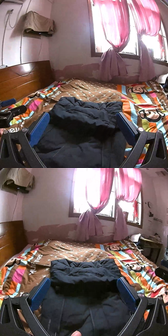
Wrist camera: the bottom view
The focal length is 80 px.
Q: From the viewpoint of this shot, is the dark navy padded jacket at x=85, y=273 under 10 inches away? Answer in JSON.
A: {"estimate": false}
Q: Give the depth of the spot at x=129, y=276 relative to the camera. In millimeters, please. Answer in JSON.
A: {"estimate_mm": 519}
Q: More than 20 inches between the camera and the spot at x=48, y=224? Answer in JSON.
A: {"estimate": true}
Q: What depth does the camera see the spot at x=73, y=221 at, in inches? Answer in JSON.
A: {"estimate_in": 49.3}
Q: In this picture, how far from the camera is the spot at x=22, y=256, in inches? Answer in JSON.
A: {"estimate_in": 28.1}
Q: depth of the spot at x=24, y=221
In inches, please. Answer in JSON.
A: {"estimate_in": 40.9}
